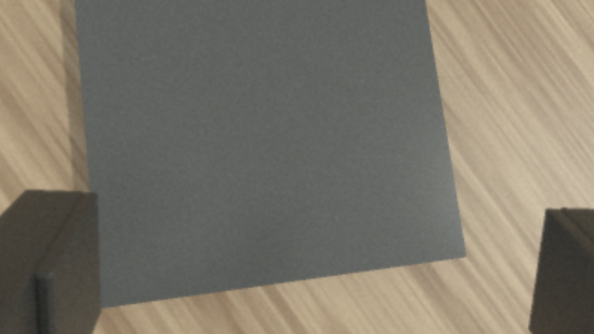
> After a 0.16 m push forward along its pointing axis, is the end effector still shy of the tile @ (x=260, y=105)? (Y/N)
N
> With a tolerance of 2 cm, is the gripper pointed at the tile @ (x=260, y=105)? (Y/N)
Y
